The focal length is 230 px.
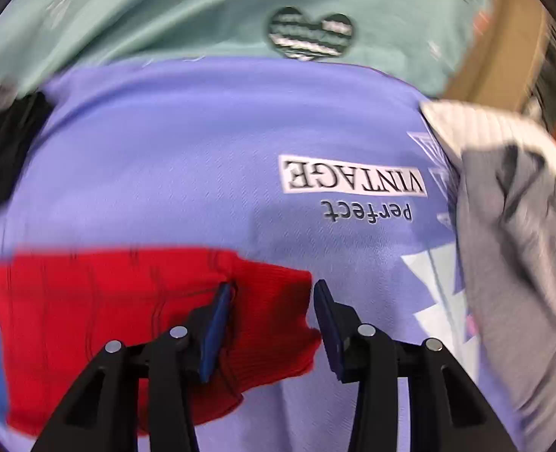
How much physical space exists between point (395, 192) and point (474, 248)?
4.13 inches

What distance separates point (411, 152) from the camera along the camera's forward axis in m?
0.243

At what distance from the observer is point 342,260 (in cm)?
16.0

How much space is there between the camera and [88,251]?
4.65 inches

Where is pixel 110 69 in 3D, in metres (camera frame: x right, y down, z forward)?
(-0.228, -0.215, 0.200)

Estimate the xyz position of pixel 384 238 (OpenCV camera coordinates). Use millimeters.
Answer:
(88, 10, 179)

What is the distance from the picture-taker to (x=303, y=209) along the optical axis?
0.172m

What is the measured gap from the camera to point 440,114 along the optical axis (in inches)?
10.06

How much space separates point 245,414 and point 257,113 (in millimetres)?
236

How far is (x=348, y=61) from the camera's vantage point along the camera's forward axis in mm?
315

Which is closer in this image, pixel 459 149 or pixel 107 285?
pixel 107 285

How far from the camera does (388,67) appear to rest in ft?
1.055

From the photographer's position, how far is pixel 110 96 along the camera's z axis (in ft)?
0.587

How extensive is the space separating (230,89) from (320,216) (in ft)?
0.524

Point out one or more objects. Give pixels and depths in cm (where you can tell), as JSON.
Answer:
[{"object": "teal sheet", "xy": [203, 22]}, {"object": "crumpled grey garment", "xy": [517, 246]}, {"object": "blanket", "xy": [203, 151], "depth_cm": 17.5}, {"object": "red leg cuff", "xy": [275, 311], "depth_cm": 12.1}]

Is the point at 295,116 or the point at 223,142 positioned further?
the point at 295,116

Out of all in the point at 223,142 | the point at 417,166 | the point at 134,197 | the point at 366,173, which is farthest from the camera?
the point at 417,166

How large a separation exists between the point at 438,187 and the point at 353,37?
28.7 centimetres
